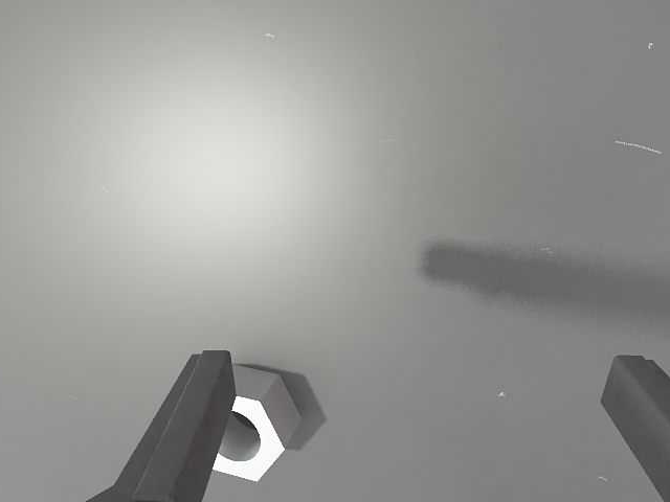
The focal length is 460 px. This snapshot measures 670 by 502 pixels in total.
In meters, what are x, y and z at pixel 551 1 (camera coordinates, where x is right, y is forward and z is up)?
(0.064, 0.136, 0.074)

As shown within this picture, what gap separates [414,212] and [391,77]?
4.6 centimetres

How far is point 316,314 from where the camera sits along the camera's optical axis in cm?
18.6

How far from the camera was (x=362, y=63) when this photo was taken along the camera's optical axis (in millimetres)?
156

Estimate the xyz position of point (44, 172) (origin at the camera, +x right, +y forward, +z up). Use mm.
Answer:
(-125, 203, 34)

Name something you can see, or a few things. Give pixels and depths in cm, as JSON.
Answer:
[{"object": "nut", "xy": [268, 416], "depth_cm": 18.2}]

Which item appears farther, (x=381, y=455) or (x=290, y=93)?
(x=381, y=455)

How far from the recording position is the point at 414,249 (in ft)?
0.552

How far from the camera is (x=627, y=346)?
0.157m

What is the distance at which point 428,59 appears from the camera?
0.150m

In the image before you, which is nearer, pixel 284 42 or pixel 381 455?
pixel 284 42

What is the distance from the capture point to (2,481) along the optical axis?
0.887ft

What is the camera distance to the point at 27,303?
0.744 feet

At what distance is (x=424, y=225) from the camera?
165 millimetres

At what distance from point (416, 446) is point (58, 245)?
17.9 cm

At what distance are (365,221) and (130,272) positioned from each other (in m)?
0.109

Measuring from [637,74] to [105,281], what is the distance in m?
0.216
